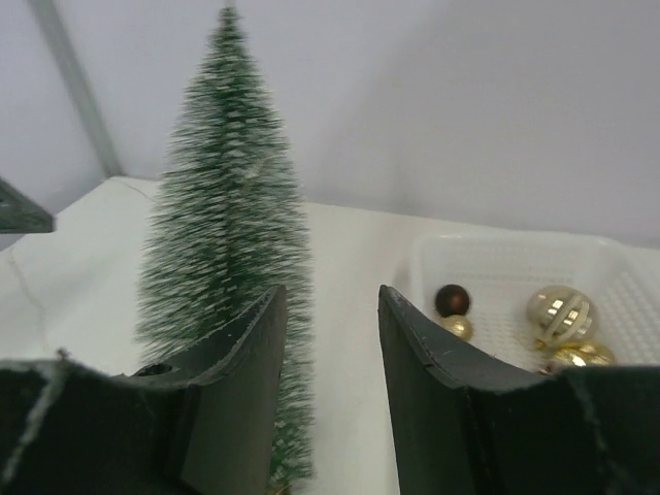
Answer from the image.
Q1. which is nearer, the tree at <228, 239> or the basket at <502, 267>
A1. The tree

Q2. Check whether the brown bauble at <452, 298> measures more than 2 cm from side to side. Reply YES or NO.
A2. YES

